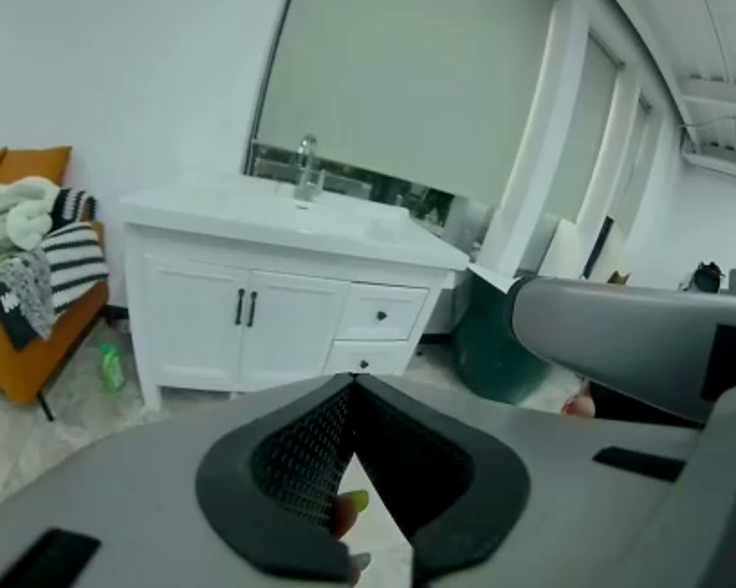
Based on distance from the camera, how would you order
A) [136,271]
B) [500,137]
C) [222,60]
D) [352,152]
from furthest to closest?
[500,137] > [352,152] > [222,60] > [136,271]

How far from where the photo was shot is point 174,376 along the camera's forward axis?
2.639 feet

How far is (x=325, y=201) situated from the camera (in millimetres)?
1085

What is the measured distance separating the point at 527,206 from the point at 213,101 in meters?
1.81

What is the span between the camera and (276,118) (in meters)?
1.02

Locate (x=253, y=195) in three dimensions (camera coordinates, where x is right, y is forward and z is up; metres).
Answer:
(-0.436, 0.928, 0.363)

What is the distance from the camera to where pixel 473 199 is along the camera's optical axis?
157.9cm

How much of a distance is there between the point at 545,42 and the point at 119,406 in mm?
2972

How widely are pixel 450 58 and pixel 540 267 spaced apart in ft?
6.80

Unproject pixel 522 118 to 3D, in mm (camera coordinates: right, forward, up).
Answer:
(1013, 1380, 1075)

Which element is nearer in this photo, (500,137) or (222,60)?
(222,60)

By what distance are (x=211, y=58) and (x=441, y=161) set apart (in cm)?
122.9

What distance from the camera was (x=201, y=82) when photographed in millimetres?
715

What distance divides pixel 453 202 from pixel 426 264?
51.10 inches

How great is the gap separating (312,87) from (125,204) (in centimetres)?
95.9

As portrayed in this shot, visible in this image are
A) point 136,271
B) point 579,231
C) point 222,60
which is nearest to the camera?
point 136,271

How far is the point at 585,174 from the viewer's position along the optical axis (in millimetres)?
1807

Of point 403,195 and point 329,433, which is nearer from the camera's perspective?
point 329,433

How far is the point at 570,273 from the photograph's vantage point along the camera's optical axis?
2.16m

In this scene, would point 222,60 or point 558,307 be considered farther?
point 222,60

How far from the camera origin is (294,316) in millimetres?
826

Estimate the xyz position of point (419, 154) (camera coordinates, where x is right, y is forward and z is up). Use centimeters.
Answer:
(28.6, 131.5, 73.9)

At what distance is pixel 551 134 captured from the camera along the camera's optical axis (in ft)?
4.39
